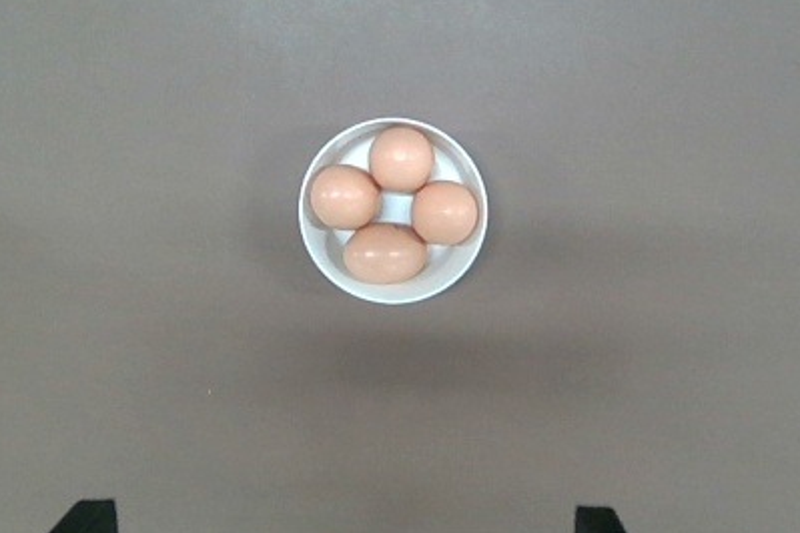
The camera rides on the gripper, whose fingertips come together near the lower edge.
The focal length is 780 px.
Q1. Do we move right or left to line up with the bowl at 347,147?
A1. Left.

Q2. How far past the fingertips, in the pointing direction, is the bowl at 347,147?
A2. 35.4 centimeters.

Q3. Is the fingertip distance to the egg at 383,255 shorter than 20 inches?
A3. Yes.

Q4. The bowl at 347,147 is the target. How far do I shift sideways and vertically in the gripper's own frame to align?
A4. 2.2 centimeters left and 7.9 centimeters up.

